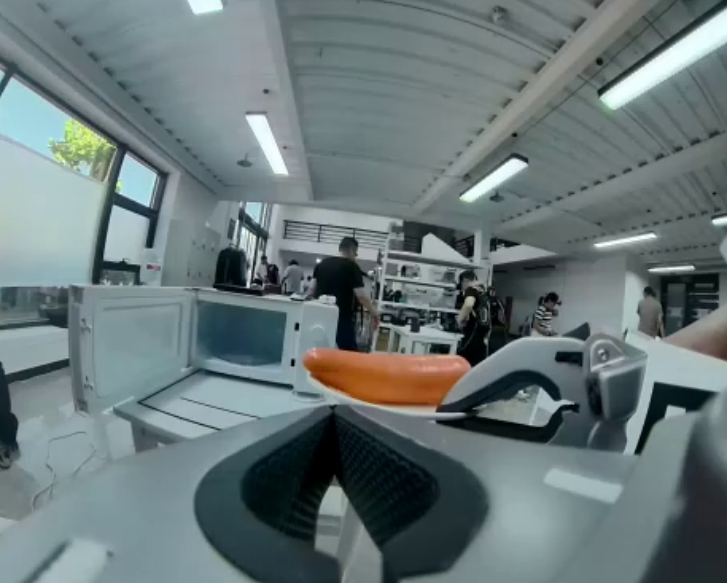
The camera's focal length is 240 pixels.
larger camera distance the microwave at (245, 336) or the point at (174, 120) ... The point at (174, 120).
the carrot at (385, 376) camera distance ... 0.6 feet.
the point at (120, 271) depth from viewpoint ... 7.0 feet.
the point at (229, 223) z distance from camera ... 13.3 feet.
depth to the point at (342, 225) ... 13.5 feet.
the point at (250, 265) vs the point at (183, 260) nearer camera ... The point at (183, 260).
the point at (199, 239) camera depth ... 10.3 feet.
